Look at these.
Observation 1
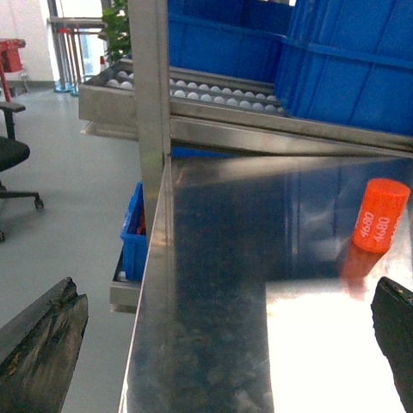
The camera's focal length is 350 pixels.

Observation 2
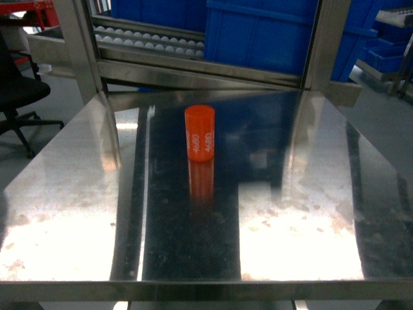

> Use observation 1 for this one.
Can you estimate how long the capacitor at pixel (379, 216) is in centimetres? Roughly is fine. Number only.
9
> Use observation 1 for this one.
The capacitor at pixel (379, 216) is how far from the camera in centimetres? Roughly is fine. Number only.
41
